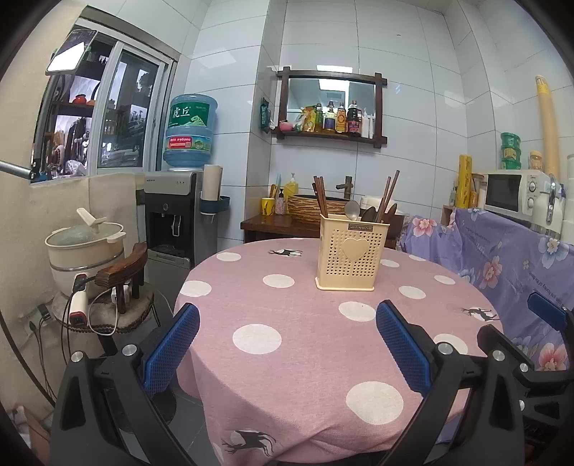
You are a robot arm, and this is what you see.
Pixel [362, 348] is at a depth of 28.5 cm.
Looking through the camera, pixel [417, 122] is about 119.8 cm away.
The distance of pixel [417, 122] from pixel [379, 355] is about 158.2 cm.
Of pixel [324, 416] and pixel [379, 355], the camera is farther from pixel [379, 355].
